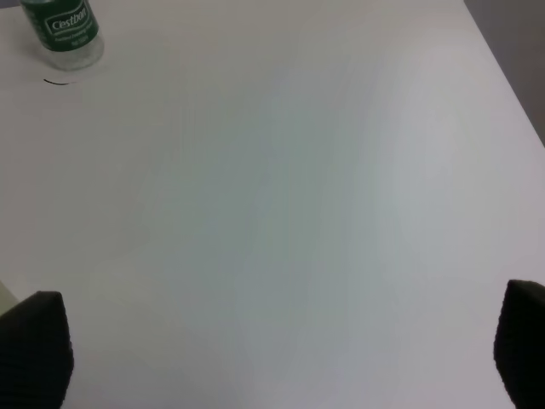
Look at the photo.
Quick one: gripper-relative move to the bottle at (65, 25), all three components?
[a] right: 171 mm, up: 42 mm, forward: 383 mm
[b] left: 171 mm, up: 42 mm, forward: 383 mm
[c] right: 171 mm, down: 42 mm, forward: 383 mm
[d] left: 171 mm, down: 42 mm, forward: 383 mm
[b]
